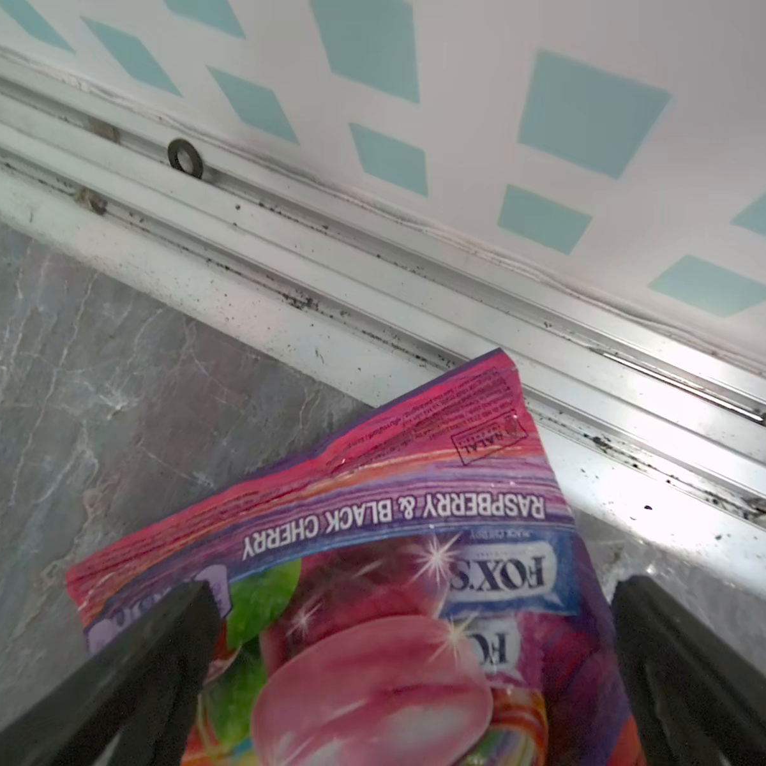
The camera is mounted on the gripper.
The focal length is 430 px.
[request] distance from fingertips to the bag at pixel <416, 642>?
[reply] 0.4 inches
